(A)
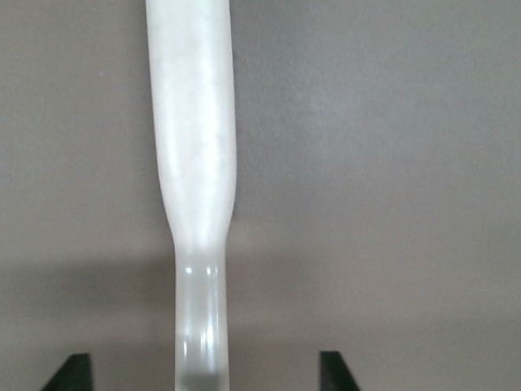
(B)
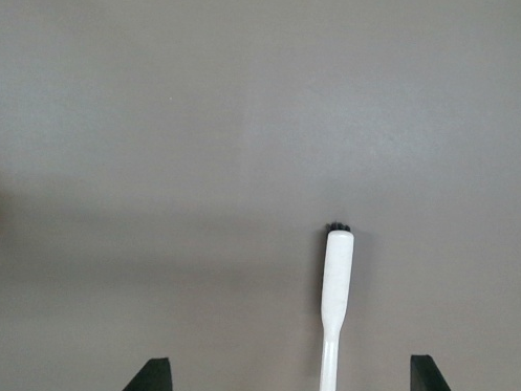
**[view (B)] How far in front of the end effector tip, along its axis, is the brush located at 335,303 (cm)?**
Something like 42.0cm.

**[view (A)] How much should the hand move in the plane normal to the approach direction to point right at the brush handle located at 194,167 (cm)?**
Translate 0.7cm left and 7.6cm up.

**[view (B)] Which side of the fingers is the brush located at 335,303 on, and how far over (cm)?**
Roughly 3.9cm right.

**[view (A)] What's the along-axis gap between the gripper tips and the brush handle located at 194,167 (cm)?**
About 3.6cm, forward only.

